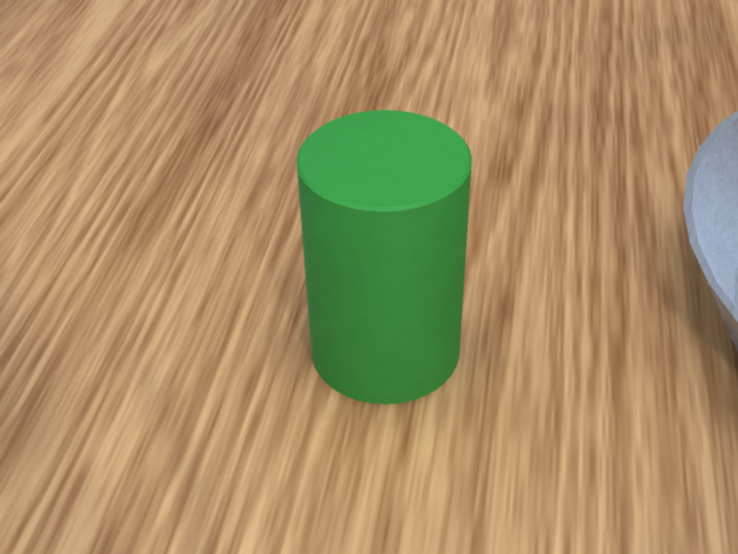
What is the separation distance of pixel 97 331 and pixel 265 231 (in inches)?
3.35

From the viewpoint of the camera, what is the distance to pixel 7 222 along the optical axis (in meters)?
0.435

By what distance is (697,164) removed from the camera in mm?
382

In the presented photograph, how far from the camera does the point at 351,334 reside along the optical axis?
33.2 cm

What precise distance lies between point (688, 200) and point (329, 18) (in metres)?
0.279

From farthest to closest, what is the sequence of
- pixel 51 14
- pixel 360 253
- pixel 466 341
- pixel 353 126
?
pixel 51 14 > pixel 466 341 > pixel 353 126 > pixel 360 253

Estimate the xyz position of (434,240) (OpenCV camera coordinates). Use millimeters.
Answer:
(20, -11, 308)

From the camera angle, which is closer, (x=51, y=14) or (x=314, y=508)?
(x=314, y=508)

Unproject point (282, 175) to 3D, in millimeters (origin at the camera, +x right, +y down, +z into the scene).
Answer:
(-40, -47, 458)

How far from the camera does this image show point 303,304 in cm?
39.3

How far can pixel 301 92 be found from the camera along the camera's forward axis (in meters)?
0.513

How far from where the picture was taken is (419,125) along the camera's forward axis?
328mm

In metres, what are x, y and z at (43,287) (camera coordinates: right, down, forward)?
(-0.132, 0.004, 0.402)

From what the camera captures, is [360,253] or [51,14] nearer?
[360,253]

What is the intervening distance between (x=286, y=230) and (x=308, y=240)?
10.8cm

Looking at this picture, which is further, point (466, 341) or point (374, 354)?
point (466, 341)

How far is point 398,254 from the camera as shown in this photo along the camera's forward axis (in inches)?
12.05

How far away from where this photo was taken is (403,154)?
31.5cm

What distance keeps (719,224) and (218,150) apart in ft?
0.752

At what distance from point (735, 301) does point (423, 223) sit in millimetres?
152

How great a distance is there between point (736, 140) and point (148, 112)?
0.280m

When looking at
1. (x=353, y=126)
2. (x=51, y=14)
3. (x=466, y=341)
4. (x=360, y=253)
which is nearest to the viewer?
(x=360, y=253)

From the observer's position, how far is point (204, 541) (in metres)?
0.311
